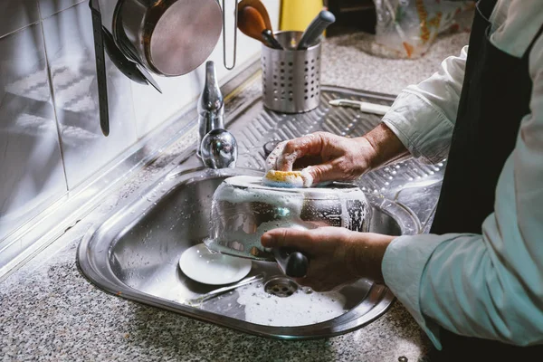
Side to side, the width of the metal utensil holder is about 0.10m.
End to end, the metal utensil holder spans about 0.14m.
As far as I can tell, the yellow sponge is 1.24m from the camera.
The metal utensil holder has a depth from the camera of 1.65m.
